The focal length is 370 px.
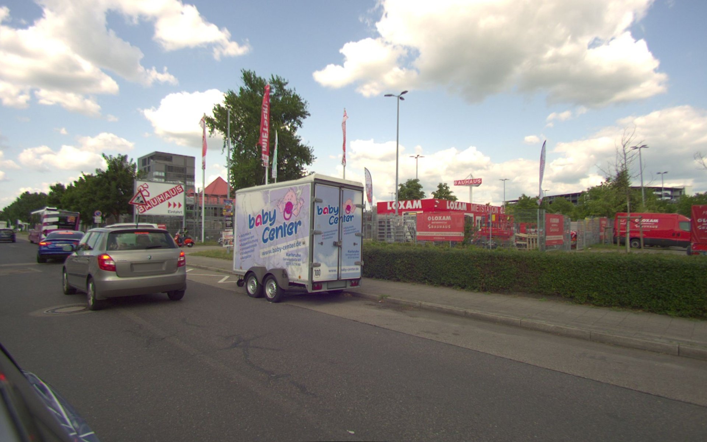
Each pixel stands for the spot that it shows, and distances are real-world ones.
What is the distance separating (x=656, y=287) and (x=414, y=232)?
18451 millimetres

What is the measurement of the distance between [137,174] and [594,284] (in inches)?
1896

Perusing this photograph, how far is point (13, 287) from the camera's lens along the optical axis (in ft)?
32.8

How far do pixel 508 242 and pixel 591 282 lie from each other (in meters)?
13.6

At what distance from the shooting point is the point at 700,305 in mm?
6164

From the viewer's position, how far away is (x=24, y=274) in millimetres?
12825

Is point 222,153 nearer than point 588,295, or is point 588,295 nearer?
point 588,295

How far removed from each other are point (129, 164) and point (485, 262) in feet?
151

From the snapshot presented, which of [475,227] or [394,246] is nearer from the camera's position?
[394,246]

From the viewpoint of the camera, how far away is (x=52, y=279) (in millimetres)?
11705

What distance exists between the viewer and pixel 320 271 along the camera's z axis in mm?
7411

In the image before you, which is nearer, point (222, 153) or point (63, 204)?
point (222, 153)

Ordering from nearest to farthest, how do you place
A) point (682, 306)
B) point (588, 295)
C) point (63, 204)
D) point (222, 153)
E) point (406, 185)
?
point (682, 306), point (588, 295), point (406, 185), point (222, 153), point (63, 204)

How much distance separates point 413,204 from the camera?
31.0 metres

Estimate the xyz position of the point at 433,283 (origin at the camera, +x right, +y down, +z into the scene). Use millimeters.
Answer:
(2285, 1634, 9765)

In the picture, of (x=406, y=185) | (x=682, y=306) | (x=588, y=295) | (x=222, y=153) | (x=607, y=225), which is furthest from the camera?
(x=222, y=153)

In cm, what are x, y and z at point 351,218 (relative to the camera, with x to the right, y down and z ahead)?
(7, -2, 813)

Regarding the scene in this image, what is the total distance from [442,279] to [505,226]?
14469mm

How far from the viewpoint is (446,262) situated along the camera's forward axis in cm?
947

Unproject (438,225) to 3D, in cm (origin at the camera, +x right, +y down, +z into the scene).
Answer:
(569, 35, 2319)

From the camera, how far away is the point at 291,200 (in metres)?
7.83

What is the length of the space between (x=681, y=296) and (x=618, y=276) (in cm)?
91

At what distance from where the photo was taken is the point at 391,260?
10.6 m
